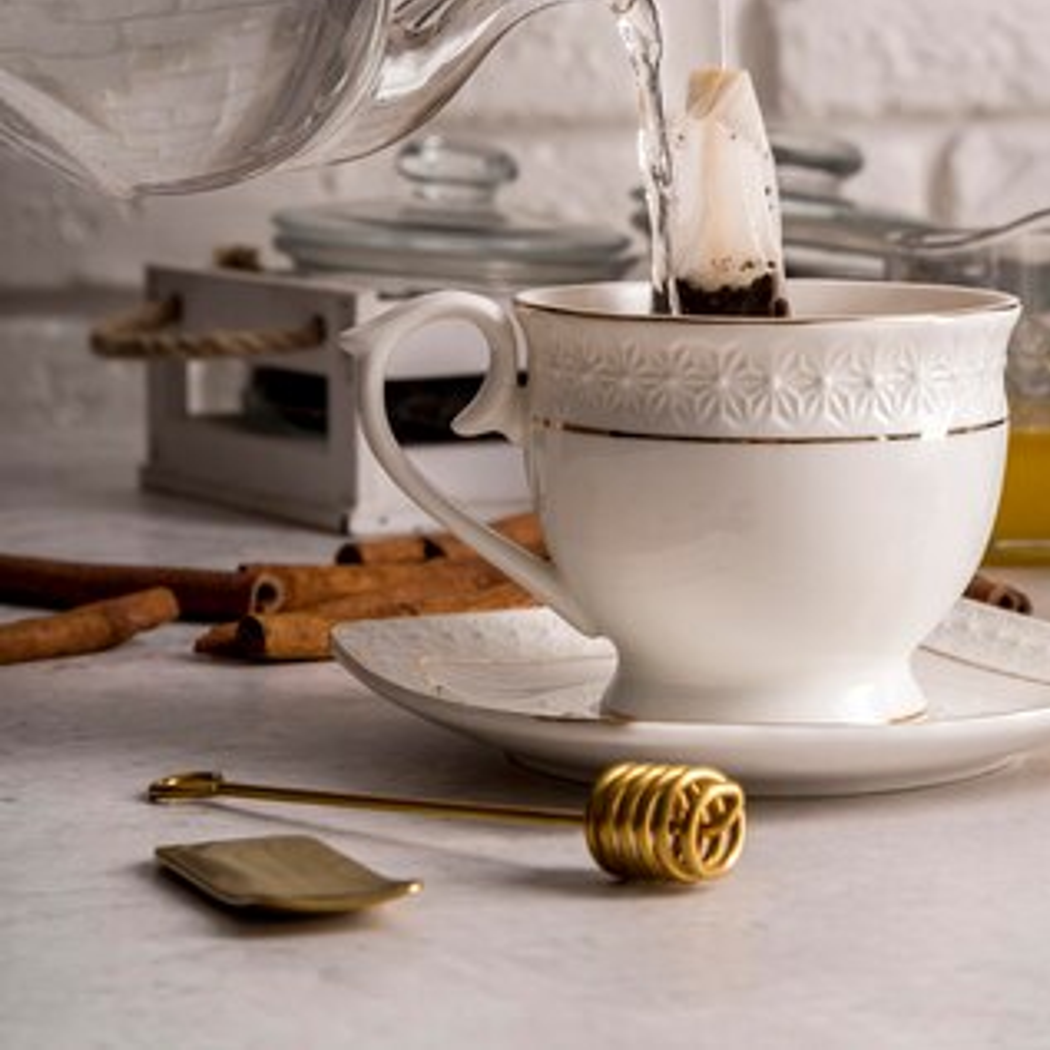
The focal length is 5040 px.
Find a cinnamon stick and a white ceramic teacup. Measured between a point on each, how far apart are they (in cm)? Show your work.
Cinnamon stick: at (346, 611), depth: about 100.6 cm
White ceramic teacup: at (736, 481), depth: about 84.7 cm
Gap across the image: about 8.7 cm
Depth gap = 100.6 - 84.7 = 15.9 cm
Total distance = sqrt(gap across the image^2 + depth gap^2) = sqrt(8.7^2 + 15.9^2) = 18.1 cm
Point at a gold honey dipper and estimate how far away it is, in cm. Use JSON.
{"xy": [614, 816], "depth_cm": 79.4}
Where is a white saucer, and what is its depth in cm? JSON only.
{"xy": [955, 670], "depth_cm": 91.0}
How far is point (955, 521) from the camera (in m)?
0.864
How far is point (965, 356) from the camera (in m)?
0.865
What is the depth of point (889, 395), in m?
0.853
